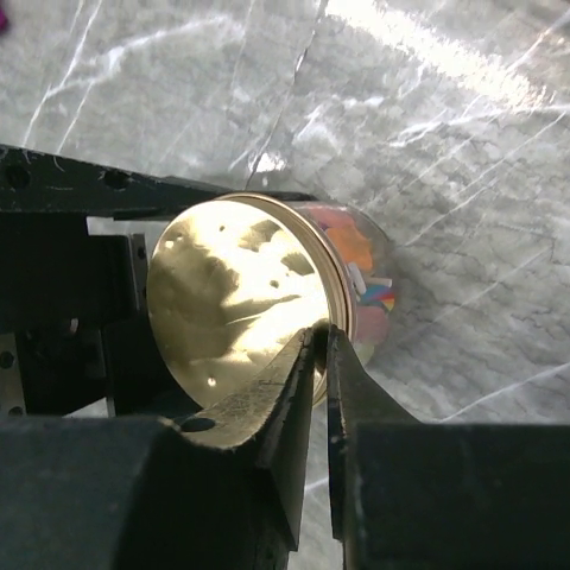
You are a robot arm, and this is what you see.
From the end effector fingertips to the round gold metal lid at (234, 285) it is 4cm.
